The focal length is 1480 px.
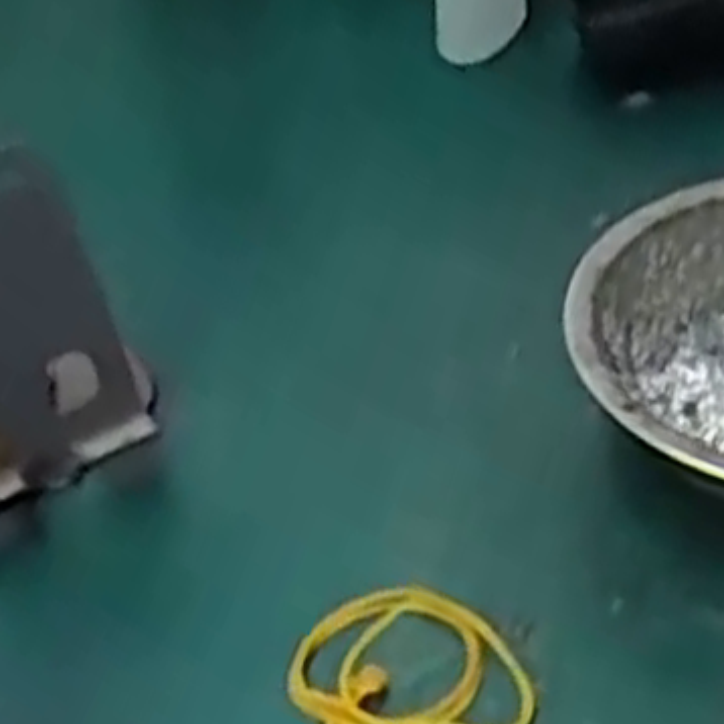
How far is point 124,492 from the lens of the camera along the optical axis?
0.395 metres

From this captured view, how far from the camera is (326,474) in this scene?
0.399 meters

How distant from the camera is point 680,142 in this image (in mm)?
506

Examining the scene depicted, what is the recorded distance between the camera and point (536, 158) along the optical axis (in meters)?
0.530

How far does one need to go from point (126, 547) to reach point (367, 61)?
28.1 centimetres

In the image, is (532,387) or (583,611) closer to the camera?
(583,611)

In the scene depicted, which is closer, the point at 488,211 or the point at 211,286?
the point at 488,211

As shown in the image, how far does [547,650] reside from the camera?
1.120 ft

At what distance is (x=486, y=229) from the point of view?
54.8 cm

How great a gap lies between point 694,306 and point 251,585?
0.474ft

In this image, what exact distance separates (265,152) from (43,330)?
0.261 meters

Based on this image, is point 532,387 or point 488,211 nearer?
point 532,387

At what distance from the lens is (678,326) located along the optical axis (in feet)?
1.325

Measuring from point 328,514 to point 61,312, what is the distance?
0.282 ft

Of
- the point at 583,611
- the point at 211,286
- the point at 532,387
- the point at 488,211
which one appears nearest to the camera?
the point at 583,611

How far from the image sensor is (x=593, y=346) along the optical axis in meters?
0.365

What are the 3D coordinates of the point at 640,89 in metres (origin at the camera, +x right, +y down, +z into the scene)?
(0.096, -0.094, 0.511)

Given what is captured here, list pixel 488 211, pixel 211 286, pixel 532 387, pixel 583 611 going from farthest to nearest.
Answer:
1. pixel 211 286
2. pixel 488 211
3. pixel 532 387
4. pixel 583 611

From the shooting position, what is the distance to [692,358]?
0.400 meters

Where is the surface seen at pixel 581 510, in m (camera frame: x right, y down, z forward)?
(0.056, 0.038, 0.371)

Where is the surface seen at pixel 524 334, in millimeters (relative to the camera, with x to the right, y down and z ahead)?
(46, -8, 414)

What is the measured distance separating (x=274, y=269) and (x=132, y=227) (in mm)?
73

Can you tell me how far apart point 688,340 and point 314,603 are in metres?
0.127
